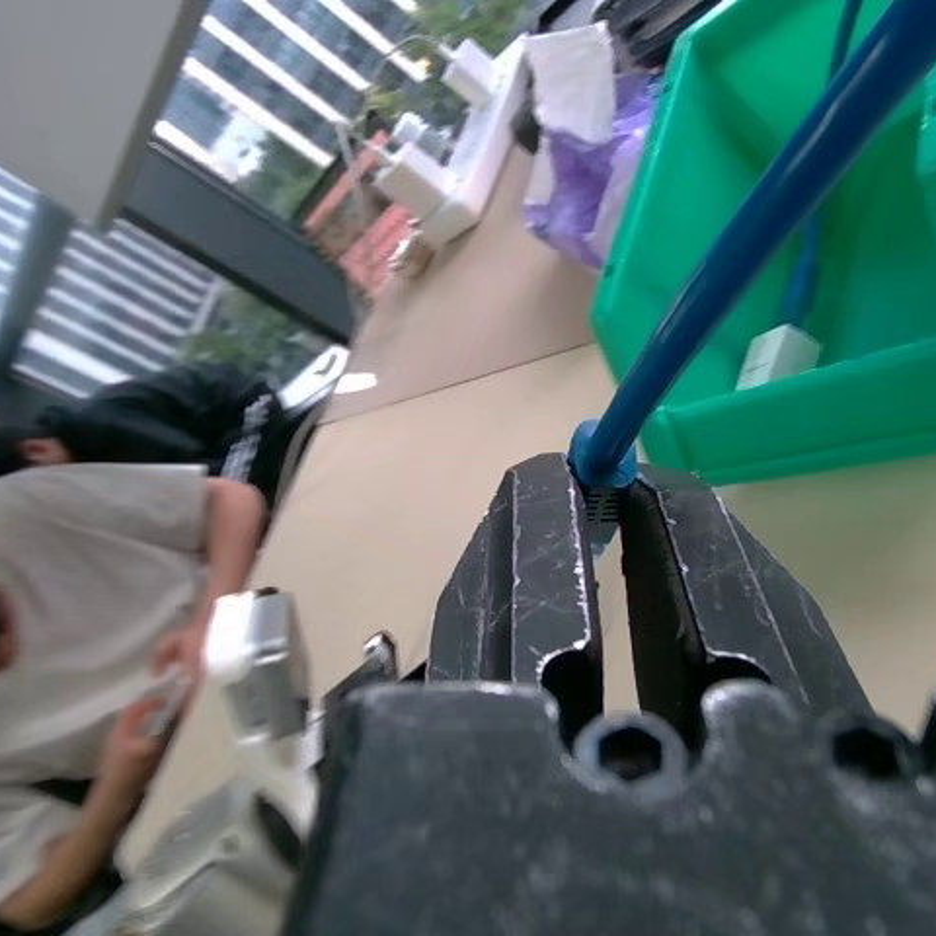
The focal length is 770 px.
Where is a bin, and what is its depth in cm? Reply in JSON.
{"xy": [845, 420], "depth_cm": 21.6}
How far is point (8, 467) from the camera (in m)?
1.15
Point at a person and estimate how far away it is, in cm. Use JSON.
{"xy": [43, 584], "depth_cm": 92.0}
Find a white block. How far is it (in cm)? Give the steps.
Position in the image: (779, 353)
Edge pixels: (744, 364), (815, 341)
Span in pixels = √((815 - 744)² + (364 - 341)²) = 75 px
Real span ≈ 2.6 cm
Distance = focal length · real span / span in pixels = 770 · 2.6 / 75 = 26.7 cm
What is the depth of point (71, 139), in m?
1.10
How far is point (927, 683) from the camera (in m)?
0.19
